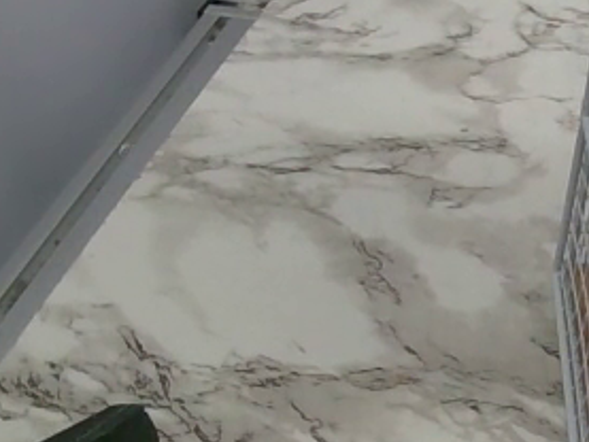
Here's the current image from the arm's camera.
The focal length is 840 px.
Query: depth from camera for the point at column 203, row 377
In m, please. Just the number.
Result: 0.320
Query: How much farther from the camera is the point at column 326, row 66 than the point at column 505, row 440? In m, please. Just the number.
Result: 0.185
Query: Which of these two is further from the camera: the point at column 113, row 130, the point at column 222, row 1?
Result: point at column 222, row 1
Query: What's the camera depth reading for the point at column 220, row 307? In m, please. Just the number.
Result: 0.345
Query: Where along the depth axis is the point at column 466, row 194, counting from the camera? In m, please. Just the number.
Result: 0.381
